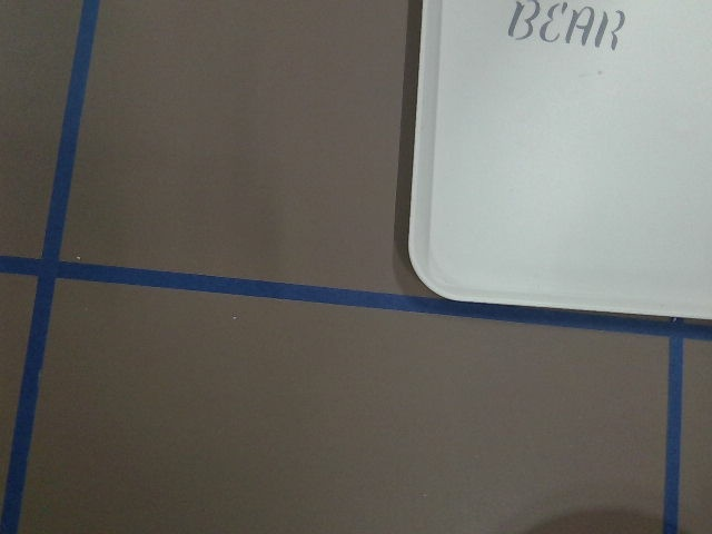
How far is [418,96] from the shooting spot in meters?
0.340

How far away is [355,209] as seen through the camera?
33.3cm

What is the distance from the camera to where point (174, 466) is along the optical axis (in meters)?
0.307

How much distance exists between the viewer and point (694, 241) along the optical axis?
352 mm

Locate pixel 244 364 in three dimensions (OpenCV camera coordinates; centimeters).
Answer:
(-6.9, 5.8, 31.7)

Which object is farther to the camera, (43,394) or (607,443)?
(607,443)

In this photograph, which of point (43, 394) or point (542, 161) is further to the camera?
point (542, 161)

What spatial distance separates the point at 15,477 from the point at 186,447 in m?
0.098

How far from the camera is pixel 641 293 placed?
34.3 centimetres

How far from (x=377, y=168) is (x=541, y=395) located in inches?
7.10

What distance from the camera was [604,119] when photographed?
1.165 ft

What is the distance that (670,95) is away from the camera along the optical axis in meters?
0.362

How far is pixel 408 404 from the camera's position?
1.061 ft

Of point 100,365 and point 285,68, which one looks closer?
point 100,365

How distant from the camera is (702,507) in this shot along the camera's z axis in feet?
1.095

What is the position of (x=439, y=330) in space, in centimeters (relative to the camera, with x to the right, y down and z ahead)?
(5.3, 3.9, 33.0)

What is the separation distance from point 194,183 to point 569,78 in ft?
0.859

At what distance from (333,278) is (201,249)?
8.4 centimetres

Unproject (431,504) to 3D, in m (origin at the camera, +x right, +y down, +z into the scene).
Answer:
(0.046, 0.144, 0.318)

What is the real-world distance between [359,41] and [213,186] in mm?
138

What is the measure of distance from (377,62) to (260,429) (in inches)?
9.77
